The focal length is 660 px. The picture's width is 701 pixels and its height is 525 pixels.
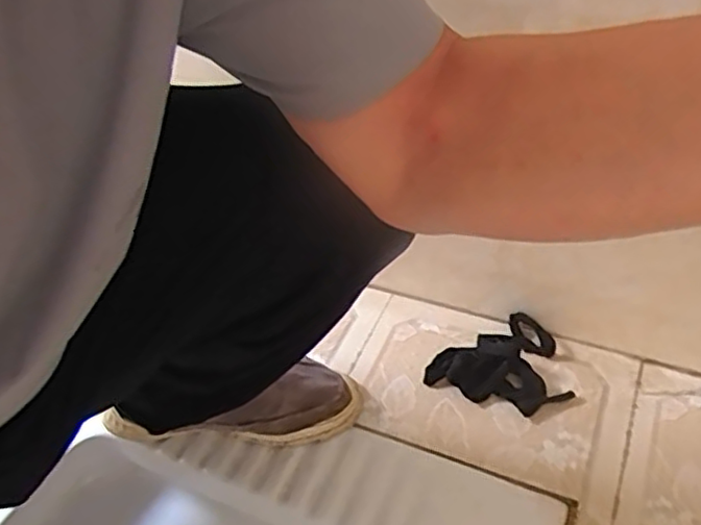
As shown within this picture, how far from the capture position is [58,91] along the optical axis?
0.867 ft

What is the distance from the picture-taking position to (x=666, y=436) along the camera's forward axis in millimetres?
671

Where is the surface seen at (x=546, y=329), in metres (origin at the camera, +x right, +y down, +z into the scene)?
(0.228, 0.078, 0.769)

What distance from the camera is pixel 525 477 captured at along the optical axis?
0.650 meters

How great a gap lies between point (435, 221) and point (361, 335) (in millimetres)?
493

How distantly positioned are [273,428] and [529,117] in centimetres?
50.4

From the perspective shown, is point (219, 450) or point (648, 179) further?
point (219, 450)

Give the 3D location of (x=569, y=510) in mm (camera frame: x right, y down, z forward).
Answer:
(206, 234, 621)

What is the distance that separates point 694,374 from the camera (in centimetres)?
71.8

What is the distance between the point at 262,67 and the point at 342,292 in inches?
7.01

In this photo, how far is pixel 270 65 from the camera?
290 millimetres

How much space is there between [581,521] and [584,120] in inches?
19.44

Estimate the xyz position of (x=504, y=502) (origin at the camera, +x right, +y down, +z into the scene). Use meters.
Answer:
(0.149, 0.232, 0.637)

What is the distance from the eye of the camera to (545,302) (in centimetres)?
74.9

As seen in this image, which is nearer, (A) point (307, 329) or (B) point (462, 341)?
(A) point (307, 329)

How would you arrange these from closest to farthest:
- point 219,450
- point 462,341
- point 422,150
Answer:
point 422,150 → point 219,450 → point 462,341

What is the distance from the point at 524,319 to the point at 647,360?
0.458ft

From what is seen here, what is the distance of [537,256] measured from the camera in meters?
0.716

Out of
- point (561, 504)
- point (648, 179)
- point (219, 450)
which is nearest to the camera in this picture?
point (648, 179)

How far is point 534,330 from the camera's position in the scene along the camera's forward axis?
0.756 meters

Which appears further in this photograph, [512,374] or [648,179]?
[512,374]

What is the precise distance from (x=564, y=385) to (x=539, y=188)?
517 mm

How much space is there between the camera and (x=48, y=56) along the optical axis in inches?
10.12
